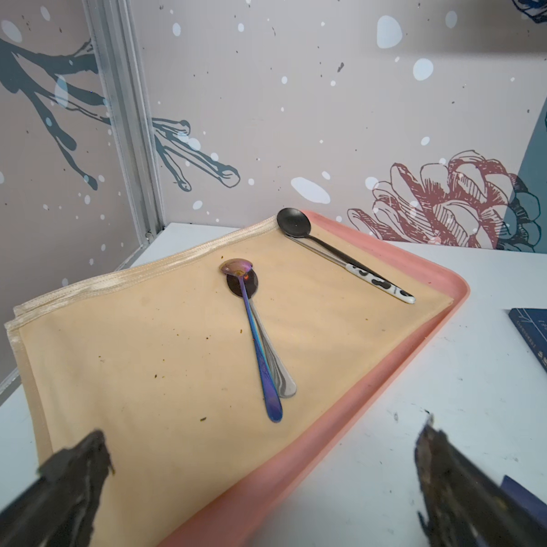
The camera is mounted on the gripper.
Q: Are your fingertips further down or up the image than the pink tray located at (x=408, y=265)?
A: down
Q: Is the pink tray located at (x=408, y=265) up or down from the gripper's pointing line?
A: down
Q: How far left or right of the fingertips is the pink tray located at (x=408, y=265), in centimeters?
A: 18.2 cm to the right
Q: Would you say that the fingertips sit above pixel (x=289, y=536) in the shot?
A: yes
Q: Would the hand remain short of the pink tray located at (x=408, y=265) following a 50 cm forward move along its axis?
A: no
